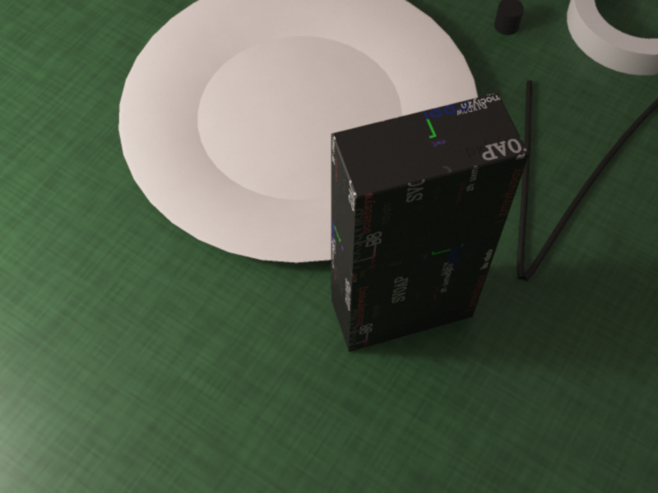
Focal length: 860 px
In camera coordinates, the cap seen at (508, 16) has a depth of 67.9 cm.
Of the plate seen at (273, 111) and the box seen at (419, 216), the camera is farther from the plate.
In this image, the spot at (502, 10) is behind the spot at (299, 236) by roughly 9.0 cm.
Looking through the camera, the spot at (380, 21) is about 68.9 cm away.
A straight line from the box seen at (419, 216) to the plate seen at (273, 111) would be 25.5 cm long.
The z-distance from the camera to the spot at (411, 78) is 66.5 cm.
